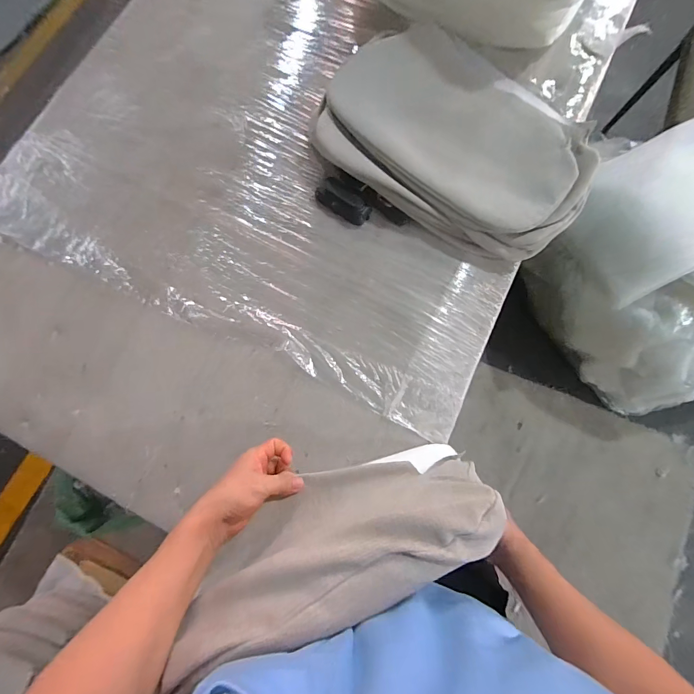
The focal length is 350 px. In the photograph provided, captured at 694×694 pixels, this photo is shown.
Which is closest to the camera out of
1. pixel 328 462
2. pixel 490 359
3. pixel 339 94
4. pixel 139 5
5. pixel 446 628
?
pixel 446 628

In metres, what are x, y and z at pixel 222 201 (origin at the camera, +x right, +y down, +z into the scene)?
(-0.234, -0.273, 0.666)

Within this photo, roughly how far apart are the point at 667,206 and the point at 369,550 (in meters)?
1.252

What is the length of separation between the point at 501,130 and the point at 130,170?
697mm

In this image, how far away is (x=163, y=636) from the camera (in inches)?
13.40

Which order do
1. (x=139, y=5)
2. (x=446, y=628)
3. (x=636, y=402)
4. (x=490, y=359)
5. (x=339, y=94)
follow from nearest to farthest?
(x=446, y=628) → (x=339, y=94) → (x=139, y=5) → (x=636, y=402) → (x=490, y=359)

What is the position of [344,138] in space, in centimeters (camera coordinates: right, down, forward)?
(-0.5, -37.9, 64.3)

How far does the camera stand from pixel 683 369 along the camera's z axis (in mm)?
1020

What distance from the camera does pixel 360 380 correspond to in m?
0.598

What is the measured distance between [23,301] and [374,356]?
648 millimetres

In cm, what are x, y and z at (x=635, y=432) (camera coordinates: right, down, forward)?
(103.1, 30.7, 126.7)

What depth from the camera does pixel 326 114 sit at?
66.0 cm

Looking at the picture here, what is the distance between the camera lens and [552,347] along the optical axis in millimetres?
1325

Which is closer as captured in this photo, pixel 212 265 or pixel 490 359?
pixel 212 265

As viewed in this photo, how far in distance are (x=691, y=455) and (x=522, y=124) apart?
1.347 metres

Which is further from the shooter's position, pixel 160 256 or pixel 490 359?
pixel 490 359

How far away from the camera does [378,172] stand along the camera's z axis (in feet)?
2.102

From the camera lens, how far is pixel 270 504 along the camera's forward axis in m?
0.492

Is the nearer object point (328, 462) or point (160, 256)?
point (328, 462)

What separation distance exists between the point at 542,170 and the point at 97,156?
834 millimetres

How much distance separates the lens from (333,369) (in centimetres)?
60.2

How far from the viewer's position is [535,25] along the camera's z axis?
2.115 feet

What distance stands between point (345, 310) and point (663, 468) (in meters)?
1.368
